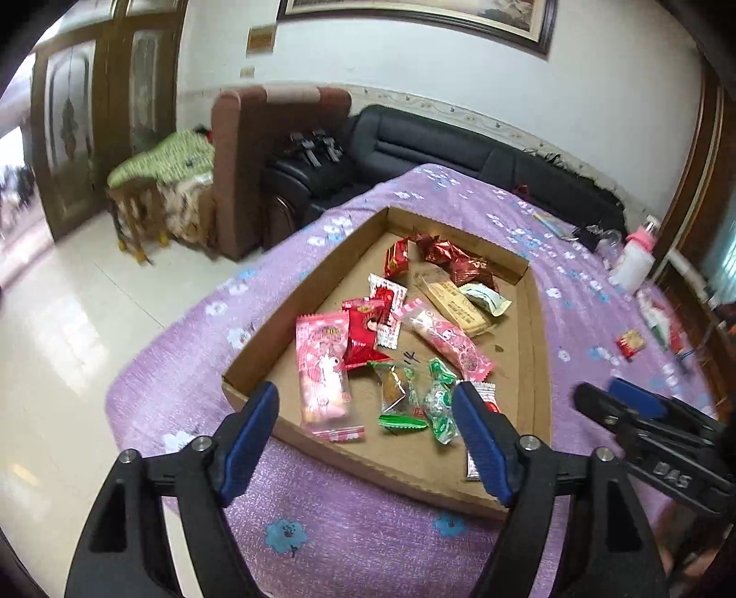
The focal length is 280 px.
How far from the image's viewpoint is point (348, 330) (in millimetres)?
206

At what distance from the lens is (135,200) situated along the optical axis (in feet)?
4.023

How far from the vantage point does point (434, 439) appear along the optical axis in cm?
17.4

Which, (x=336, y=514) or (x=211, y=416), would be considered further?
(x=211, y=416)

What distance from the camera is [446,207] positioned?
477 millimetres

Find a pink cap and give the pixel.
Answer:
(642,238)

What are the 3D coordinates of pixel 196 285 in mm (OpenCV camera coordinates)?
(-881, -121, 1276)

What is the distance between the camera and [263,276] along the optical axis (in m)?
0.256

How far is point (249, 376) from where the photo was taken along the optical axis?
6.60 inches

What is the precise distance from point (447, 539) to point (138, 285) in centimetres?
172.8

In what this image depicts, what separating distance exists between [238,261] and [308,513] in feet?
5.045

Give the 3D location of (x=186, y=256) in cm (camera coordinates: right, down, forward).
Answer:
(-106.9, -31.3, 141.5)

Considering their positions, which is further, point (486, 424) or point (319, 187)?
point (319, 187)

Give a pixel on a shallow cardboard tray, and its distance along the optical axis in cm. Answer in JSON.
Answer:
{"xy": [536, 322], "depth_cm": 24.8}

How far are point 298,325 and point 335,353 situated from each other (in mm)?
41

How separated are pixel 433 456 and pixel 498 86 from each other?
190.8 cm

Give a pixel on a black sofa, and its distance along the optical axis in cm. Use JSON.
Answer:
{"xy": [460, 147], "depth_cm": 132.2}

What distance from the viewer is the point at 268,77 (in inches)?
62.48

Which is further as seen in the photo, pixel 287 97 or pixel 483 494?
pixel 287 97

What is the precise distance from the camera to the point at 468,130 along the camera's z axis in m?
1.348

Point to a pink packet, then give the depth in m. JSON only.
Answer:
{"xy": [322, 368], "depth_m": 0.176}
